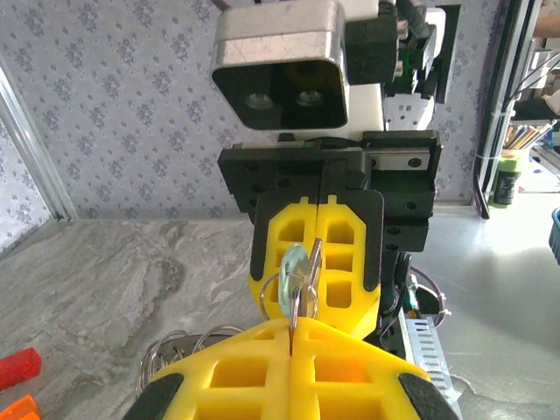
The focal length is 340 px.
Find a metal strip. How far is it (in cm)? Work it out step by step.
Location: (14, 115)
Opposite edges: (16, 147), (39, 136)
Size in pixels = sqrt((39 - 16)**2 + (147 - 136)**2) = 25 px
Physical size ~ 5.6 cm
Distance from the camera = focal length * physical size / size in pixels = 340 * 5.6 / 25 = 76.2 cm
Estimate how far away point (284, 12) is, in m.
0.102
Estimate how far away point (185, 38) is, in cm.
66.5
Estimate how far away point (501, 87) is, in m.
0.607
